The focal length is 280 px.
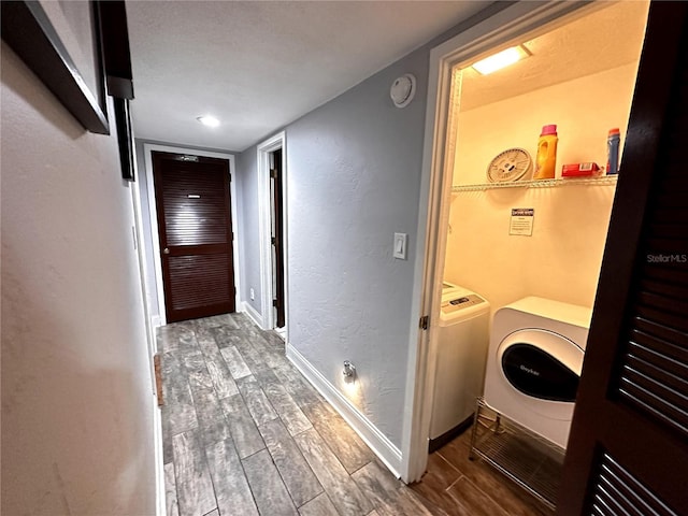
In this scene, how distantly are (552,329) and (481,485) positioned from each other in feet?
3.13

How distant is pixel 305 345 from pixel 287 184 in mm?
1425

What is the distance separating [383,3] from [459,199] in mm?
1460

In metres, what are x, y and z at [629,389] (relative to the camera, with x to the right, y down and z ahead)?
(0.72, 0.33, 0.71)

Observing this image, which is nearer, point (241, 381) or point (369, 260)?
point (369, 260)

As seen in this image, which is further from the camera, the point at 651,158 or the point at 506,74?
the point at 506,74

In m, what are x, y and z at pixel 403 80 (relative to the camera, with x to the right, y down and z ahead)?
(0.28, -0.82, 1.31)

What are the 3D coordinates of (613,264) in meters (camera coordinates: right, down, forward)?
(0.69, 0.02, 0.73)

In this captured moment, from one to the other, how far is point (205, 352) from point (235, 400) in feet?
2.95

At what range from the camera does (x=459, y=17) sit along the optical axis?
1.07 metres

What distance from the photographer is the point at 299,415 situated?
201cm

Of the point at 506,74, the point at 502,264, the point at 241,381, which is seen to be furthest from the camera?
the point at 241,381

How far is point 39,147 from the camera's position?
35cm

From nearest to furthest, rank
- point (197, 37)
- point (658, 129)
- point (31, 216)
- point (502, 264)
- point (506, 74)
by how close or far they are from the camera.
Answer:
point (31, 216) < point (658, 129) < point (197, 37) < point (506, 74) < point (502, 264)

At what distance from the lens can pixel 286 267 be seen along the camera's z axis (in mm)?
2684

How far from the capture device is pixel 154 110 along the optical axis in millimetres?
2096

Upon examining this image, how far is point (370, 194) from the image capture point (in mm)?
1604

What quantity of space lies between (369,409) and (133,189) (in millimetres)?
2249

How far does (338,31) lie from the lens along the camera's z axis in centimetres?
116

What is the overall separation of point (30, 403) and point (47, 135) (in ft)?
1.08

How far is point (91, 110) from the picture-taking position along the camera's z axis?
19.5 inches

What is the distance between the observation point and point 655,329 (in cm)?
65

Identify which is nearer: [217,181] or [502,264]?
[502,264]
